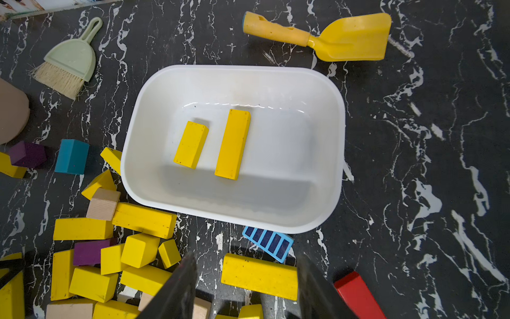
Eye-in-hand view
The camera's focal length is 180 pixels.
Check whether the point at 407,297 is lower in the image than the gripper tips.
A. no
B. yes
B. yes

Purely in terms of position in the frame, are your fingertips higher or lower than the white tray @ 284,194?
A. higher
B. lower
B. lower

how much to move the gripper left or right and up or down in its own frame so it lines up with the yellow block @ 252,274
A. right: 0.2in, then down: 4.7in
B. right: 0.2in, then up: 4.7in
A. right: 0.2in, then down: 4.7in

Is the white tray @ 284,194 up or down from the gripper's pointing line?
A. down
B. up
A. down

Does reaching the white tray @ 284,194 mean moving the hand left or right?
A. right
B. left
A. right

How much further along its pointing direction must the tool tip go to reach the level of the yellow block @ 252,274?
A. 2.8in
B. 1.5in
A. 2.8in

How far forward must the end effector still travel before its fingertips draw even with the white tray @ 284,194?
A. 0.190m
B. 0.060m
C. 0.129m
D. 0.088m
C. 0.129m

